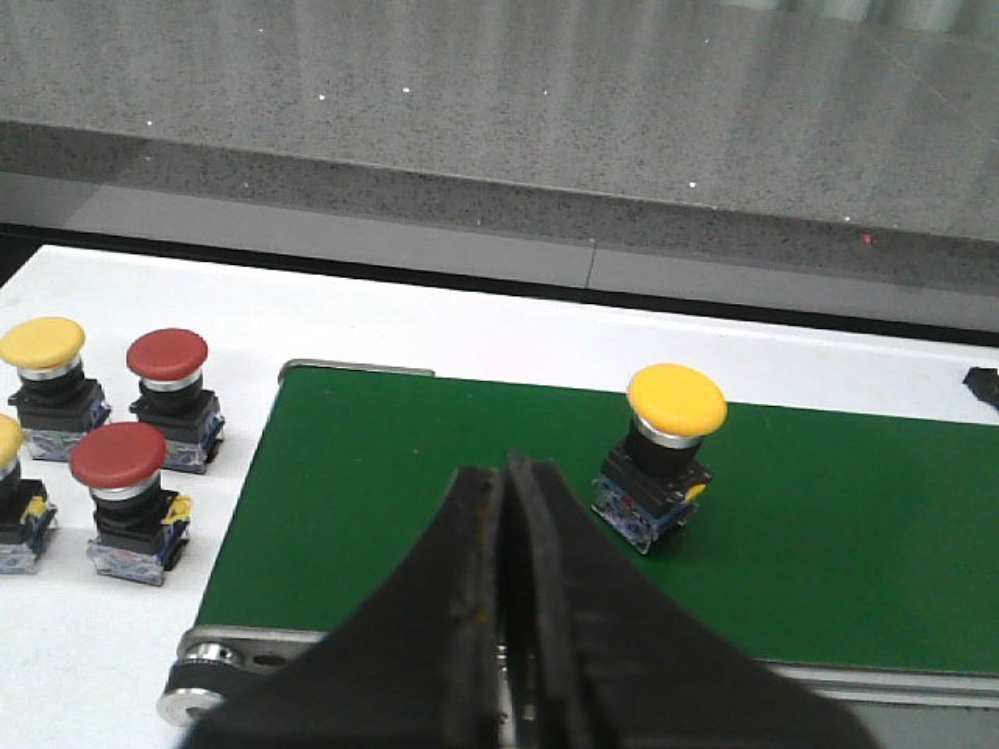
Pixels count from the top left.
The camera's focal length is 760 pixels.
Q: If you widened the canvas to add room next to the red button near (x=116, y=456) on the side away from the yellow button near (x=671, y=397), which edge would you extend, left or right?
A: left
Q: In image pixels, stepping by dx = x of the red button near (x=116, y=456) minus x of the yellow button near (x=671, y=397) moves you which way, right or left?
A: left
